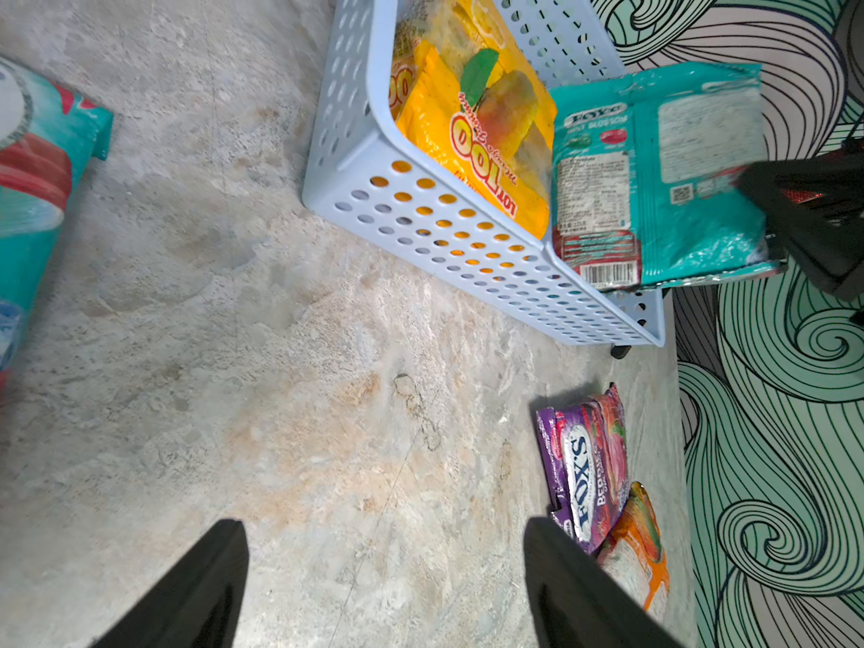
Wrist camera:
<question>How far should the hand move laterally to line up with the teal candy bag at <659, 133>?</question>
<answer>21.5 cm right</answer>
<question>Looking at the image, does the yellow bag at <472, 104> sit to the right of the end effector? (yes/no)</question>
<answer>yes</answer>
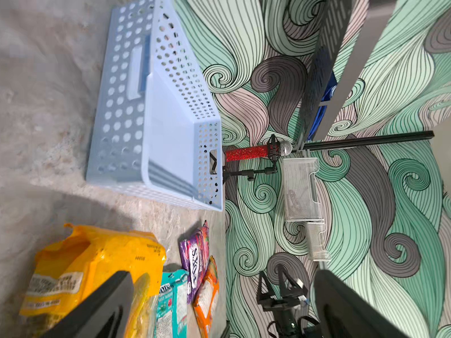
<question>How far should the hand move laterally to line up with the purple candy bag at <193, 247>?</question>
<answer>6.8 cm left</answer>
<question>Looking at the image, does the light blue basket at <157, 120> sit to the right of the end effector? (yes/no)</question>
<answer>no</answer>
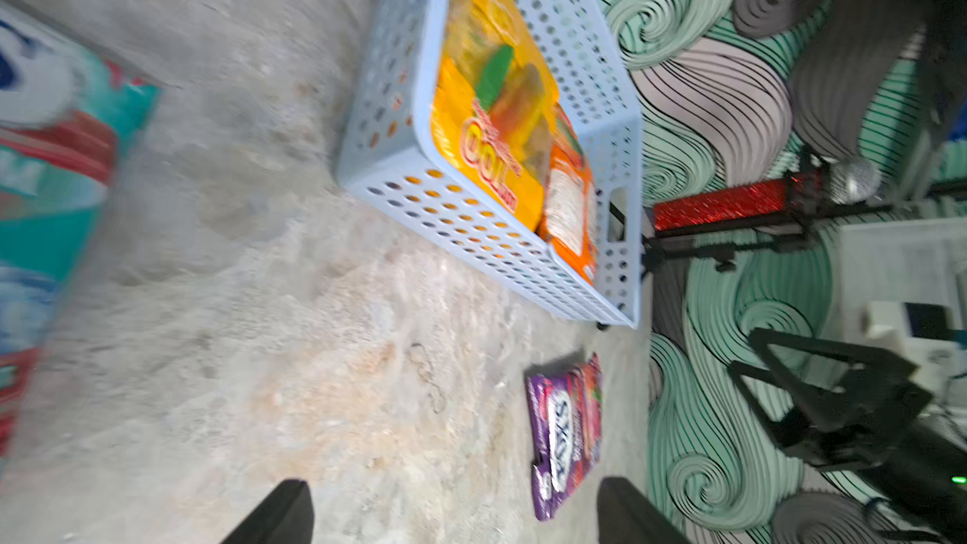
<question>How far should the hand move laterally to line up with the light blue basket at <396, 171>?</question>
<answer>2.8 cm left</answer>
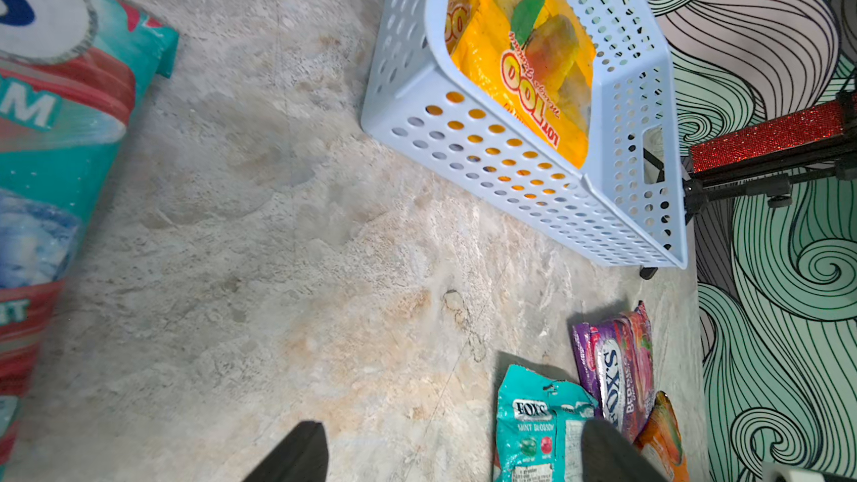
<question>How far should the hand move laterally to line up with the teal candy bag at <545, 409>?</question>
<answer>7.4 cm right</answer>
